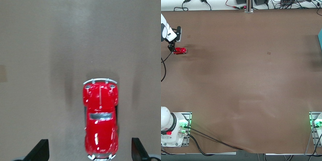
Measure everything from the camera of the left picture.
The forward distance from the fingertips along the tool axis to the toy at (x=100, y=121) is 0.5 centimetres.
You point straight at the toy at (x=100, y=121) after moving 1.1 centimetres right and 2.3 centimetres up.
